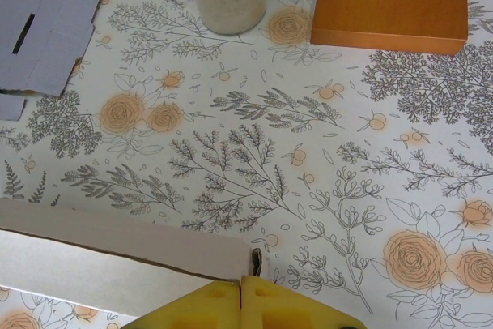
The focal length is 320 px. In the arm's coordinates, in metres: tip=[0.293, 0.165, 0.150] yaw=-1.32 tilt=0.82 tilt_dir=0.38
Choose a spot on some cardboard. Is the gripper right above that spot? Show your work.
Cardboard: at (48, 17)
Where the gripper would land: (265, 294)
Gap right in the picture ≈ -0.208 m
Gap up in the picture ≈ 0.266 m
Picture right, in the arm's axes = (cos(yaw), sin(yaw)) = (cos(-1.32), sin(-1.32)) = (0.248, -0.969)
Picture up, in the arm's axes = (-sin(yaw), cos(yaw)) = (0.969, 0.248)
Move = gap right × picture right + gap up × picture up = -0.208 × (0.248, -0.969) + 0.266 × (0.969, 0.248) = (0.206, 0.268) m
Target = tip + move = (0.293, 0.165) + (0.206, 0.268) = (0.499, 0.433) m
Length of the move = √(0.206² + 0.268²) = 0.338 m
Lined up (within 0.02 m)? 0.338 ≥ 0.02, so no
